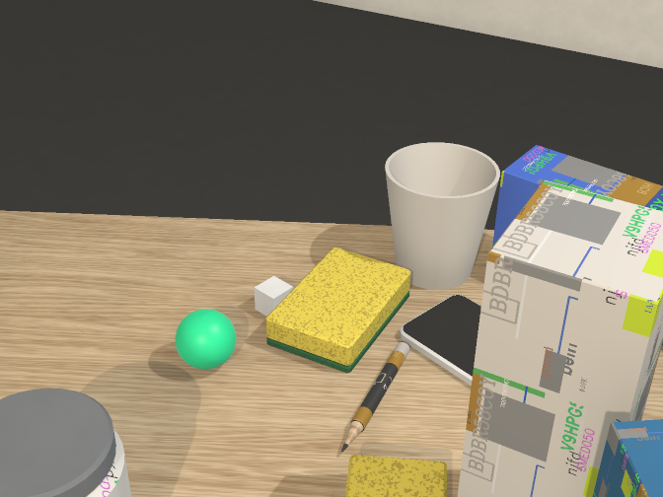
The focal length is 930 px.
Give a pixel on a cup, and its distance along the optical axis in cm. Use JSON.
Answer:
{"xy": [435, 221], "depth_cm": 70.3}

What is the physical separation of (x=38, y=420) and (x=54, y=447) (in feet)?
0.073

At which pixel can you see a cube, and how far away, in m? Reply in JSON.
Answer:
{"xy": [270, 294], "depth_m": 0.708}

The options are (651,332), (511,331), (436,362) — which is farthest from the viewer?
(436,362)

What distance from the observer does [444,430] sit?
0.619 m

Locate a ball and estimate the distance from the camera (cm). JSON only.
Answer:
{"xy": [205, 339], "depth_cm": 64.2}

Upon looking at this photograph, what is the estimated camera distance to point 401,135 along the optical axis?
2.443 metres

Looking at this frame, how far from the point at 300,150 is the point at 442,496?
1883 millimetres

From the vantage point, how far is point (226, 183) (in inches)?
87.48

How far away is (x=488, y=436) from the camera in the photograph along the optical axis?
47.4 centimetres

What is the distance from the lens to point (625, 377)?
41.4 cm

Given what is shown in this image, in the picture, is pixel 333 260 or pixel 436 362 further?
pixel 333 260

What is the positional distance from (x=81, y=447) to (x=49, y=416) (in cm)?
3.0

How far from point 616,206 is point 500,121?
211.6cm

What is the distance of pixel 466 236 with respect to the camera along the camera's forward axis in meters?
0.717

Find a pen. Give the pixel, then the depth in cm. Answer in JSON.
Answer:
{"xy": [376, 392], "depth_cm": 63.4}

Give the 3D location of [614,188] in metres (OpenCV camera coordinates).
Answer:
(0.212, -0.045, 0.694)

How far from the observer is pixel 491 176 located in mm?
733

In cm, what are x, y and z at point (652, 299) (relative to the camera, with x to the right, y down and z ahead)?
(13.5, 2.1, 39.0)

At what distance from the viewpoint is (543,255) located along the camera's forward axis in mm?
416
